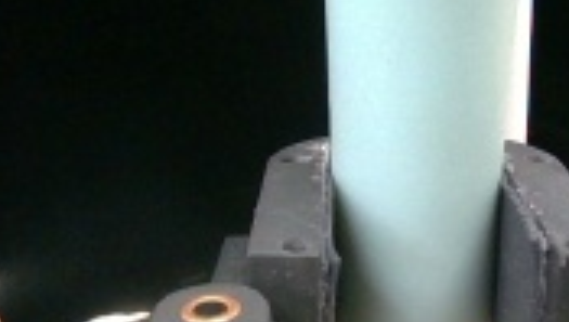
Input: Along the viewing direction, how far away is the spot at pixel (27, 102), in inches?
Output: 46.1
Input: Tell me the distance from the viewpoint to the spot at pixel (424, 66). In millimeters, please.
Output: 82
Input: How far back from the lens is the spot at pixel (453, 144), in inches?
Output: 3.3
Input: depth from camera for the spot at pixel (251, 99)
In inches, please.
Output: 52.7
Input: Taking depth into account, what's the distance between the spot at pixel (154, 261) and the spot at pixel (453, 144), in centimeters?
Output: 131.6
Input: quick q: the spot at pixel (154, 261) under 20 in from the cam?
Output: No.
